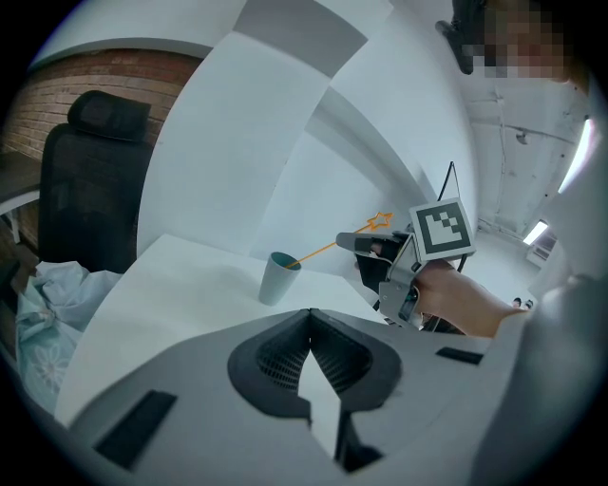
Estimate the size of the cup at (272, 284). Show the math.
Physical size ≈ 12.9 cm
Edge pixels: (264, 302), (288, 255)
Apparent size = √((288 − 264)² + (302 − 255)²) = 53 px
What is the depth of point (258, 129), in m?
0.348
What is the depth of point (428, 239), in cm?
12.2
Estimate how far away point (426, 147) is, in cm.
66.1
